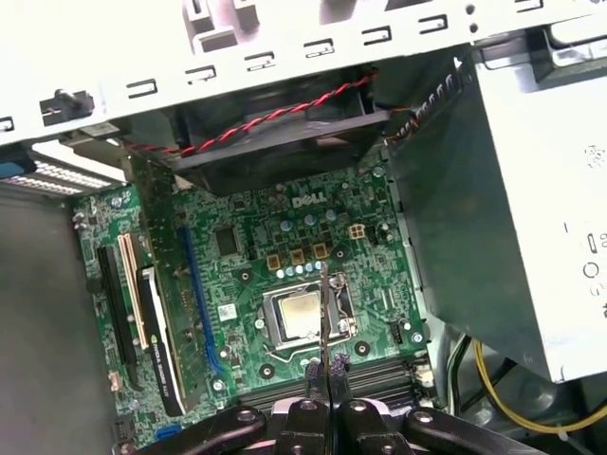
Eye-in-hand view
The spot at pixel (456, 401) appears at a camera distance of 28.5 centimetres.
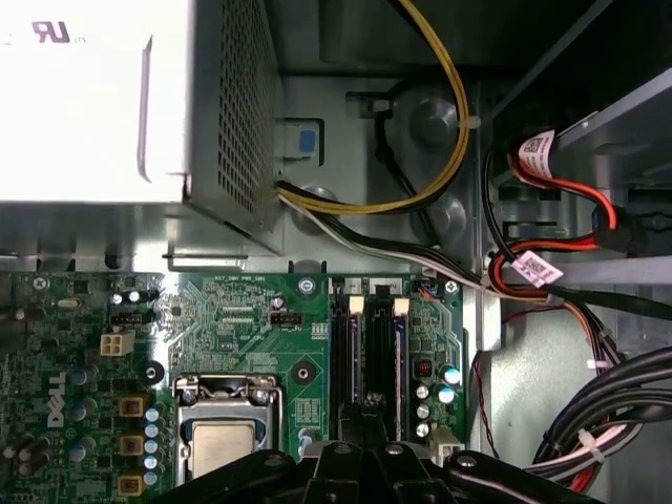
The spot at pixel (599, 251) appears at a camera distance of 15.0 centimetres.
